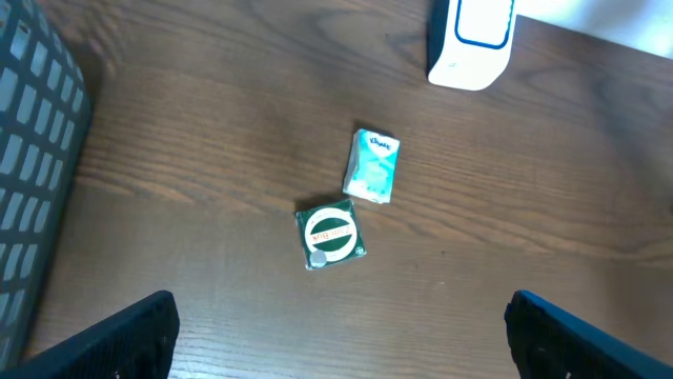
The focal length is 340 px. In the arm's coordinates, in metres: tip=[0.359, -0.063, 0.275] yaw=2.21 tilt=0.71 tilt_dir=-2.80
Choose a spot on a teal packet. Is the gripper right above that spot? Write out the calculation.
Teal packet: at (372, 161)
Where the gripper would land: (272, 277)
Gap right in the image ≈ 0.101 m
Gap up in the image ≈ 0.126 m
Image right, in the arm's axes = (cos(yaw), sin(yaw)) = (cos(2.21), sin(2.21)) = (-0.597, 0.803)
Image up, in the arm's axes = (-sin(yaw), cos(yaw)) = (-0.803, -0.597)
Move = gap right * image right + gap up * image up = 0.101 * (-0.597, 0.803) + 0.126 * (-0.803, -0.597) = (-0.161, 0.006) m
New position = tip + move = (0.359, -0.063) + (-0.161, 0.006) = (0.198, -0.057) m
Length of the move = sqrt((-0.161)^2 + 0.006^2) = 0.161 m
Lined up (within 0.02 m)? 0.161 >= 0.02, so no
